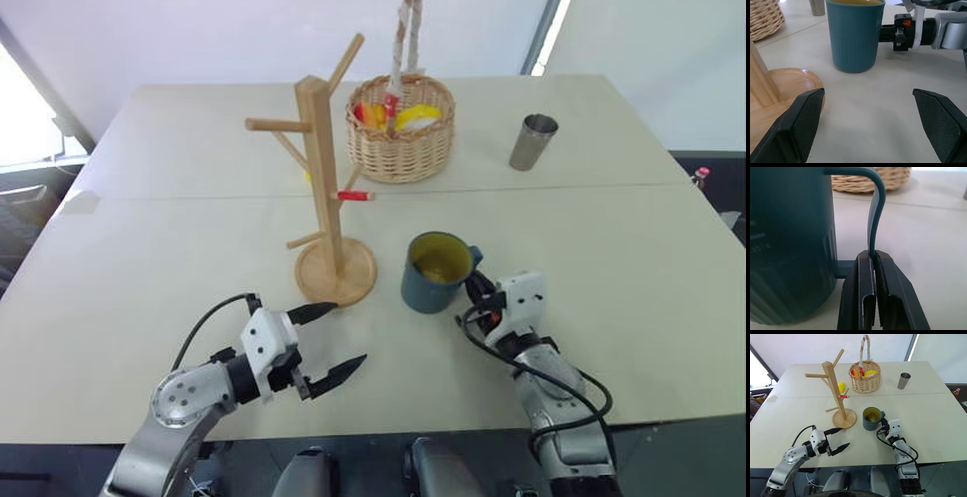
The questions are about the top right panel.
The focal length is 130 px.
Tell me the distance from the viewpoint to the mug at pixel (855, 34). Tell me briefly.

I'd say 173 millimeters.

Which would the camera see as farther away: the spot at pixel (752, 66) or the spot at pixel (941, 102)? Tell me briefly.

That would be the spot at pixel (752, 66).

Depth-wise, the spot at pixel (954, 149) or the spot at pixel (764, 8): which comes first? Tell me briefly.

Should be the spot at pixel (954, 149).

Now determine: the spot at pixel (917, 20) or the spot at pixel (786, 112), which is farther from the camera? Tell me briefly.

The spot at pixel (917, 20) is the more distant one.

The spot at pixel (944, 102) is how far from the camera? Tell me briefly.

I'd estimate 72 millimeters.

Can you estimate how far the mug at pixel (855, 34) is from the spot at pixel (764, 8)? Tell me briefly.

Roughly 252 millimeters.

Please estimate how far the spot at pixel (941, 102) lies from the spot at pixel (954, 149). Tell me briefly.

23 millimeters

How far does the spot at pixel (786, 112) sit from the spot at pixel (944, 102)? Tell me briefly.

About 83 millimeters apart.

